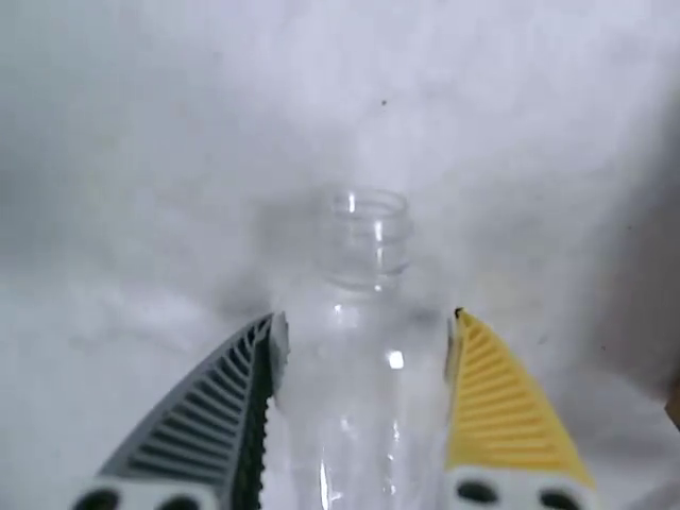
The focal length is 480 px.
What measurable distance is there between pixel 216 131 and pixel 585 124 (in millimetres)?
84

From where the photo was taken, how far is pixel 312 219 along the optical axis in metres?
0.118

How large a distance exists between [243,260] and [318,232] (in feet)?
0.067

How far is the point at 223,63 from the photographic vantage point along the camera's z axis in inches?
4.05

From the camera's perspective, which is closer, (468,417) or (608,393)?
(468,417)

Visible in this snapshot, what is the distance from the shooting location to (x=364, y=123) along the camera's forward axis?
4.27 inches

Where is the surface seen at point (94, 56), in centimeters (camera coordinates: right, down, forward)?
(-5.2, -4.2, 10.2)

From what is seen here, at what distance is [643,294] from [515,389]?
5.8 centimetres

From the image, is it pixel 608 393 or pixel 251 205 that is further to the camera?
pixel 608 393

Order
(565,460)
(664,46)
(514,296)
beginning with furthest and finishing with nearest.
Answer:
1. (514,296)
2. (664,46)
3. (565,460)

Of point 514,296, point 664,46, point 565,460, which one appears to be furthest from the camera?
point 514,296

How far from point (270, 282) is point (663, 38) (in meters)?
0.105

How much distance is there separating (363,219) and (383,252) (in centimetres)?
1.0

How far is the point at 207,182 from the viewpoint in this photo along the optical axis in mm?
113

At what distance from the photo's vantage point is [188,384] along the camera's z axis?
9.9 cm

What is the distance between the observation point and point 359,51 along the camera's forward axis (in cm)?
10.2

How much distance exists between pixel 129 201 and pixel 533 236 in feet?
0.327

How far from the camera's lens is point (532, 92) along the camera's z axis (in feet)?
0.349

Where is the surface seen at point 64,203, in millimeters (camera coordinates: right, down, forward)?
(-66, -13, 115)

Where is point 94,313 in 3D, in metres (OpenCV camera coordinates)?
(-0.065, 0.015, 0.127)

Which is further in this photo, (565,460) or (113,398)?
(113,398)

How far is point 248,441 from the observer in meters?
0.089

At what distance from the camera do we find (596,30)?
102 millimetres
